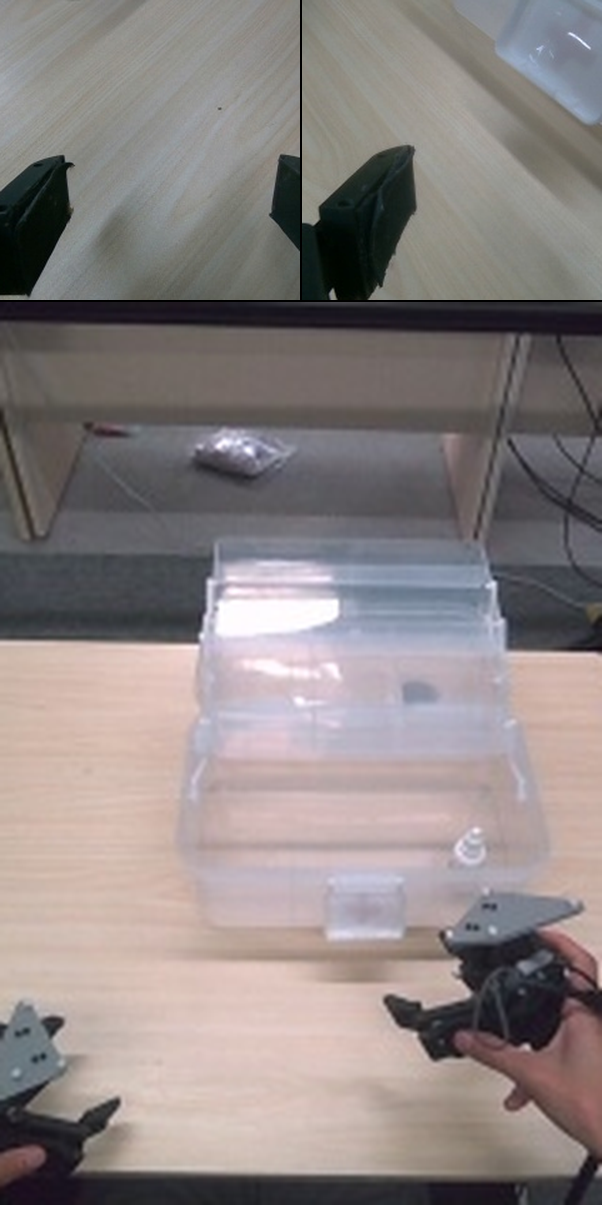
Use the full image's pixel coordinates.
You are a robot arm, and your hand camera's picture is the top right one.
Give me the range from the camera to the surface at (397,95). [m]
Its depth is about 0.222 m.

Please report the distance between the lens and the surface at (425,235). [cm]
17.4 cm.

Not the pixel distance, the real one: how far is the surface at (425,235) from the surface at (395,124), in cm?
That's roughly 7.7 cm.

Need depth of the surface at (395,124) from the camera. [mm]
Estimated at 212 mm.

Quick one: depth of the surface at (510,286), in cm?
The surface at (510,286) sits about 15.4 cm away.

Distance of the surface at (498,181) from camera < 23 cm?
yes

